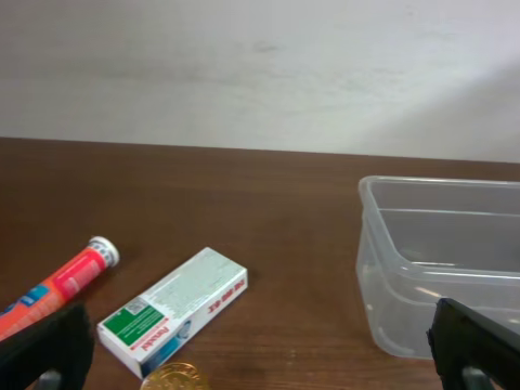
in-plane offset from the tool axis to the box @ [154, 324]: 85 mm left, 134 mm down
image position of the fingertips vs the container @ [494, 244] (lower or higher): Lower
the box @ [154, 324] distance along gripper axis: 126 mm
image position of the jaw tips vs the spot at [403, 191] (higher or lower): Lower
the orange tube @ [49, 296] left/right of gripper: Left
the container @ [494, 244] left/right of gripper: Right
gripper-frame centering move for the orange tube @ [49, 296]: 180 mm left, 131 mm down
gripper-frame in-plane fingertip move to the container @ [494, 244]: 232 mm right, 127 mm down
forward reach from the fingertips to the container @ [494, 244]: 225 mm
